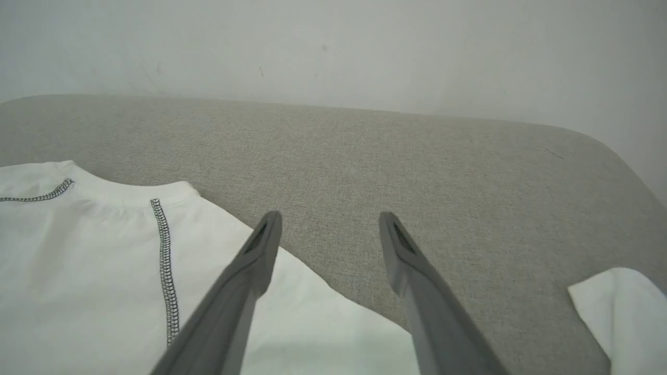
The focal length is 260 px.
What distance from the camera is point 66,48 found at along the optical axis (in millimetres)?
526

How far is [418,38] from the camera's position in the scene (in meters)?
0.41

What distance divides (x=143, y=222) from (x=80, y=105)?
0.35 meters

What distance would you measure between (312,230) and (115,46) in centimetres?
61.1

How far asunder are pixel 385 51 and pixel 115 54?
1.820 feet

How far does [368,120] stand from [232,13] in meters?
0.30

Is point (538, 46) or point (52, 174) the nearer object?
point (52, 174)

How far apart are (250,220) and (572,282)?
26.0 centimetres

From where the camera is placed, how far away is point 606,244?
0.21m

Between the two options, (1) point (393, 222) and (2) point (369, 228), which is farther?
(2) point (369, 228)

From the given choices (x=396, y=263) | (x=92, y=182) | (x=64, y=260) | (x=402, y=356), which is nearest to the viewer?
(x=396, y=263)

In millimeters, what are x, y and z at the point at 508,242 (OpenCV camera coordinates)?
(148, 46, 212)

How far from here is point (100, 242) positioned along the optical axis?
0.20 m

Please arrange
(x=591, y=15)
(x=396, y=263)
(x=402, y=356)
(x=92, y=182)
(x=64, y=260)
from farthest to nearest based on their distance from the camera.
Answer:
(x=591, y=15) → (x=92, y=182) → (x=64, y=260) → (x=402, y=356) → (x=396, y=263)

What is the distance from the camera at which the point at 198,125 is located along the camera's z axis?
33.6 centimetres

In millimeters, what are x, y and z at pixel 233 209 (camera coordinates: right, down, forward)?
(-88, 20, 231)

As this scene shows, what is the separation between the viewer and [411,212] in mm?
232

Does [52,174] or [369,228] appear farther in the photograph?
[52,174]

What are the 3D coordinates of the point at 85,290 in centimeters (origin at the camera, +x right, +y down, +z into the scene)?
(-18.0, 7.6, 18.0)

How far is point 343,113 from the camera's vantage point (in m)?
0.37

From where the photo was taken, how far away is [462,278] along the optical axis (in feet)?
0.62

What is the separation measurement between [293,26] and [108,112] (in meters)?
0.32

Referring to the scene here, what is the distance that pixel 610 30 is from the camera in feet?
1.12
